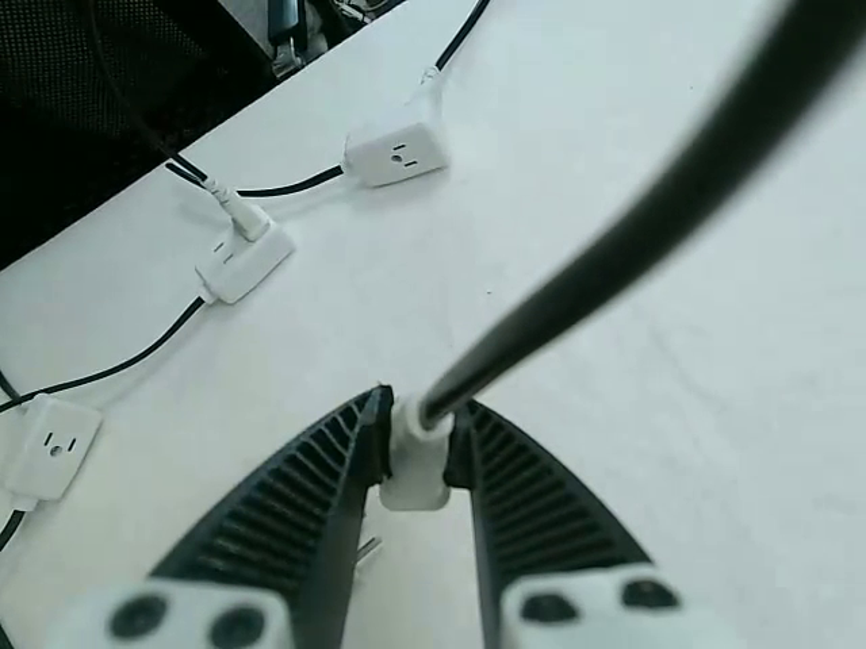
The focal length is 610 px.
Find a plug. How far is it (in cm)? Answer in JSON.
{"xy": [413, 476], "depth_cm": 12.6}
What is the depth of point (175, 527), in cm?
28.2
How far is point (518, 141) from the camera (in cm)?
28.5
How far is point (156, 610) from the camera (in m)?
0.07
